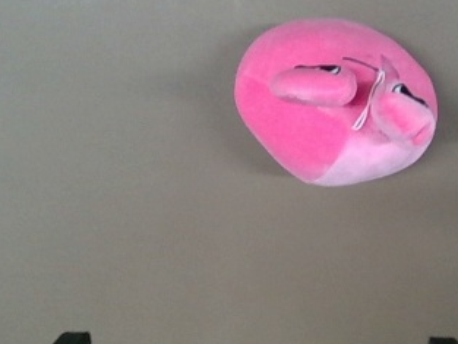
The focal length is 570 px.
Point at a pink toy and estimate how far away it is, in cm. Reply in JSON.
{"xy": [335, 97], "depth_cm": 40.3}
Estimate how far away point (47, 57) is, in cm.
58.9
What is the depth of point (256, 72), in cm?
48.2
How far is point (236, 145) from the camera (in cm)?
60.0
